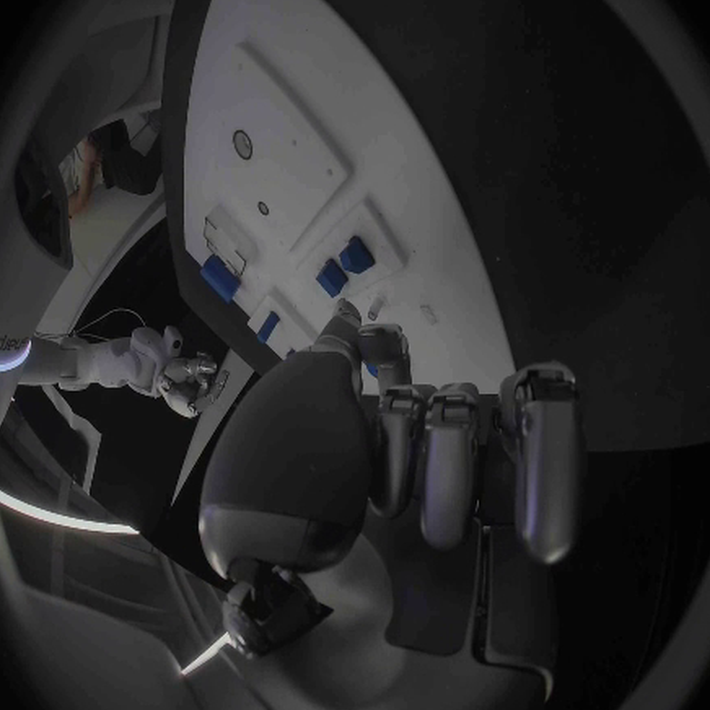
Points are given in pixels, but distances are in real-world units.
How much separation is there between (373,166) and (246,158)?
108 mm

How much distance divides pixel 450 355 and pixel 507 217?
0.419 feet

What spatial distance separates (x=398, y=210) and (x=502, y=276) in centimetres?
8.4

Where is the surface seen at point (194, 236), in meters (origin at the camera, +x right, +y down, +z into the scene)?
(-0.259, -0.154, 0.287)

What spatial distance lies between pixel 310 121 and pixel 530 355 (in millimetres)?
230

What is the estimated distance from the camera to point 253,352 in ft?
1.919

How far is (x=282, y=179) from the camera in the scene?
14.9 centimetres

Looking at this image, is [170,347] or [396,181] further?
[170,347]

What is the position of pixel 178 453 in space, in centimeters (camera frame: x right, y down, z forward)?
(-117.1, 50.4, 113.9)

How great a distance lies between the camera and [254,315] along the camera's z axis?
1.140 feet

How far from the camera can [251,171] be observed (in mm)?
153

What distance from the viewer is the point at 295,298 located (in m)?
0.281

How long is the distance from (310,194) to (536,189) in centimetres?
15.1

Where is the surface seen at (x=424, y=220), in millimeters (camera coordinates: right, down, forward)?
(46, -73, 135)

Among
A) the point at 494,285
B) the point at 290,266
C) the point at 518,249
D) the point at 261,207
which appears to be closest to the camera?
the point at 518,249

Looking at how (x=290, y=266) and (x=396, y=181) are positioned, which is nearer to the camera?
(x=396, y=181)

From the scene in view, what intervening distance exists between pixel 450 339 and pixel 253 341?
46.8 centimetres

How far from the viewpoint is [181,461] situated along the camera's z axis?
3.813 ft

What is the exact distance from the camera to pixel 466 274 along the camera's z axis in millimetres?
146

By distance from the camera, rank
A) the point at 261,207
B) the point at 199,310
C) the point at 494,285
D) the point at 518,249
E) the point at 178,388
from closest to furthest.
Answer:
the point at 518,249 < the point at 494,285 < the point at 261,207 < the point at 178,388 < the point at 199,310

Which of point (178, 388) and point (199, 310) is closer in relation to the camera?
point (178, 388)

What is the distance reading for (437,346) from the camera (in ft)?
0.708

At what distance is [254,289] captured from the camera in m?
0.313
